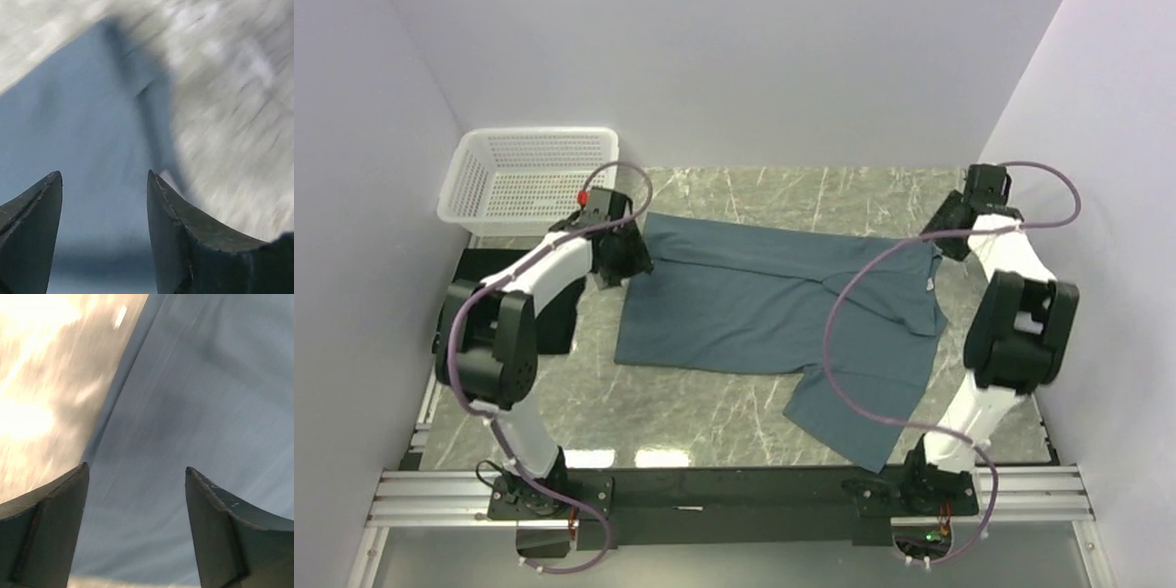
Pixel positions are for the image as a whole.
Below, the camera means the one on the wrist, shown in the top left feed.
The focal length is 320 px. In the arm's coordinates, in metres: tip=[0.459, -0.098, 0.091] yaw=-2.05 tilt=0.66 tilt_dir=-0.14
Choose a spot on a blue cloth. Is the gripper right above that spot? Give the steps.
Blue cloth: pixel (44, 127)
Spot straight below the gripper: (134, 140)
Gap right in the image ≈ -0.068 m
Gap up in the image ≈ 0.007 m
Image right, in the arm's axes = (cos(yaw), sin(yaw)) = (cos(-2.05), sin(-2.05)) = (-0.461, -0.887)
Image up, in the arm's axes = (-sin(yaw), cos(yaw)) = (0.887, -0.461)
Move = gap right × image right + gap up × image up = -0.068 × (-0.461, -0.887) + 0.007 × (0.887, -0.461) = (0.038, 0.057) m
New position = tip + move = (0.459, -0.098) + (0.038, 0.057) = (0.497, -0.041) m
Length of the move = √(0.038² + 0.057²) = 0.069 m
Lined up (within 0.02 m)? 0.069 ≥ 0.02, so no
